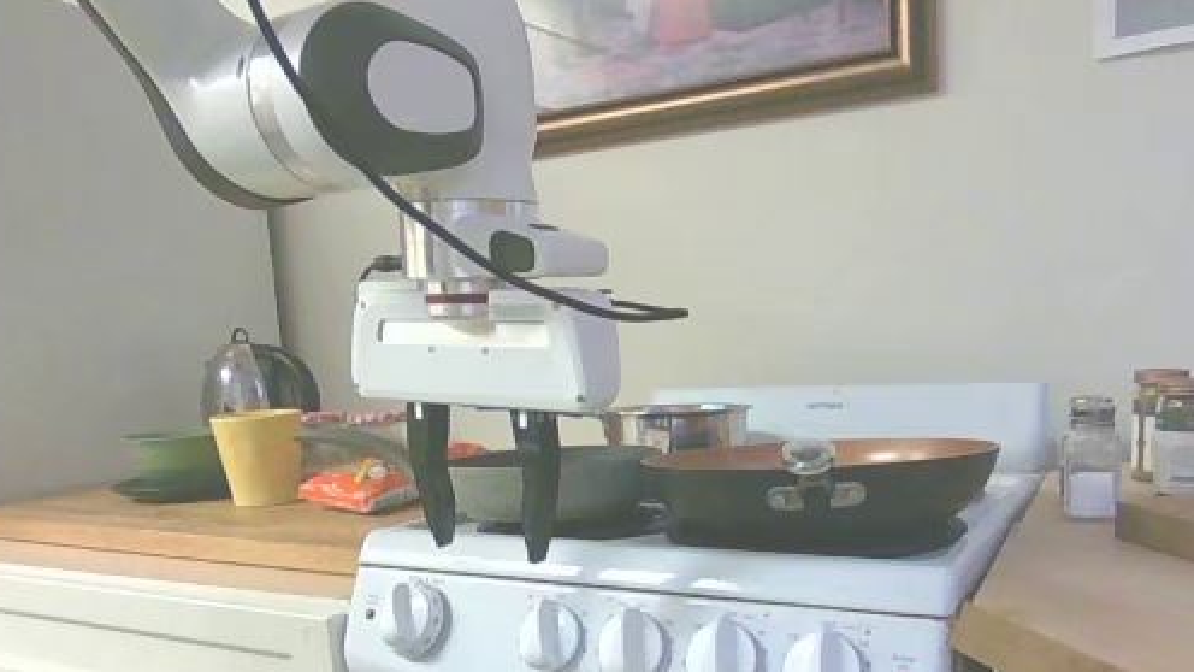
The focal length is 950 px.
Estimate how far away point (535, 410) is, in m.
0.586
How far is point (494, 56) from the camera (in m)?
0.552
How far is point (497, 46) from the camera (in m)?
0.553
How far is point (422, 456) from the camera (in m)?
0.642
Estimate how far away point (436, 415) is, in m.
0.638
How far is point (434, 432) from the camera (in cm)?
63.7
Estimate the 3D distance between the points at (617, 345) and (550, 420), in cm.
6.2
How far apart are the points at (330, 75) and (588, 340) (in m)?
0.190
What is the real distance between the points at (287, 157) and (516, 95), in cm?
14.0
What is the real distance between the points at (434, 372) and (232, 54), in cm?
20.9
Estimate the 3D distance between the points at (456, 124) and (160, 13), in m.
0.167
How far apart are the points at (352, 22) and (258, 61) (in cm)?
5.7
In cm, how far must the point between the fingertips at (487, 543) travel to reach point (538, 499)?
6.0
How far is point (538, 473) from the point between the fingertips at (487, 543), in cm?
7.5
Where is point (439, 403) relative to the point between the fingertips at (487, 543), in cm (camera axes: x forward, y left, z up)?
0.0, 3.2, 9.4
